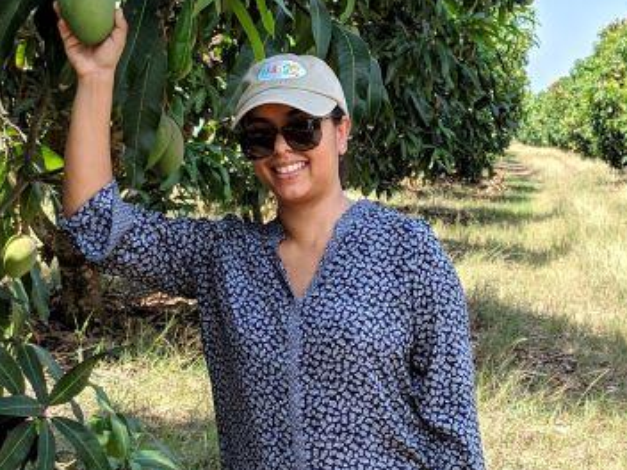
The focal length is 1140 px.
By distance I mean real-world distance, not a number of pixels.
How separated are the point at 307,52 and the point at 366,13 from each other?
2.12ft

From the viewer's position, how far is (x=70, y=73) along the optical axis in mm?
1617

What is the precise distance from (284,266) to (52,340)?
18.0ft

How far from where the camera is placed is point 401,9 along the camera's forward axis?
15.6 ft

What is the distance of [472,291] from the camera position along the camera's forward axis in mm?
9281

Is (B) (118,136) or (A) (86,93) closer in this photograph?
(A) (86,93)

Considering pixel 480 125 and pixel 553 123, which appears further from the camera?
pixel 553 123

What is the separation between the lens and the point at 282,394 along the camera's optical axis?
1771 millimetres

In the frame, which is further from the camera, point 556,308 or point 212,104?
point 556,308

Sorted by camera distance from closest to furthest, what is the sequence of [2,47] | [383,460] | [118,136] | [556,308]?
[2,47], [383,460], [118,136], [556,308]

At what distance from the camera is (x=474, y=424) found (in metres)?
1.78

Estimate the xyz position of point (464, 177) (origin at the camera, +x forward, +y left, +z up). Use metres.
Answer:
(24.45, -3.23, 1.23)

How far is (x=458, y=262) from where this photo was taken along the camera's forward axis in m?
11.2

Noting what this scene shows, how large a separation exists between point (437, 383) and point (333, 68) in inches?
22.3

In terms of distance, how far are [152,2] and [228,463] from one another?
793 millimetres

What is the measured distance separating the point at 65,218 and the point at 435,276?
0.58 meters

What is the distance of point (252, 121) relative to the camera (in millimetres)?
1816

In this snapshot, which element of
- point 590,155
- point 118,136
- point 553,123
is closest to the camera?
point 118,136

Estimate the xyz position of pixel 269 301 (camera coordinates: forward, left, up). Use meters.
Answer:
(1.81, 0.07, -0.11)

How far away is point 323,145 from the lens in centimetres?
180

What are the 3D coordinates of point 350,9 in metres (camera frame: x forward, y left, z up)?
(2.10, -0.07, 0.41)

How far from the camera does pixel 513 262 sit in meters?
11.3

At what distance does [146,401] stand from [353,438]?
3.95 metres
